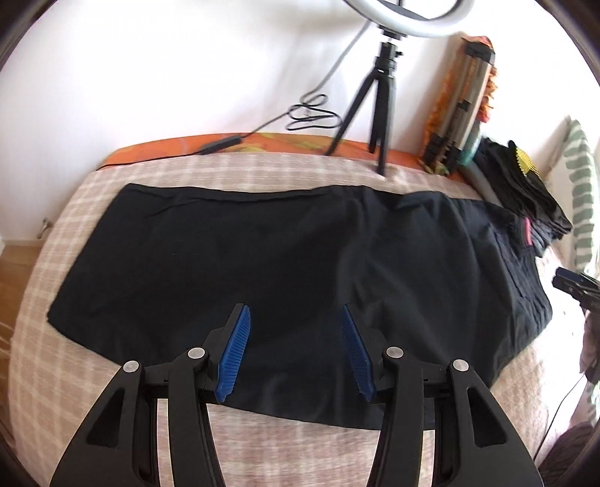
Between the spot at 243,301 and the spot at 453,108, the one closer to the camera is the spot at 243,301.
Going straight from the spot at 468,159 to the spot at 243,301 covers 450 millimetres.
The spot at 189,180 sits 265 millimetres from the camera.
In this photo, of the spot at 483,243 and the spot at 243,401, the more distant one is the spot at 483,243.
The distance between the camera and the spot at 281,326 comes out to 158 millimetres.
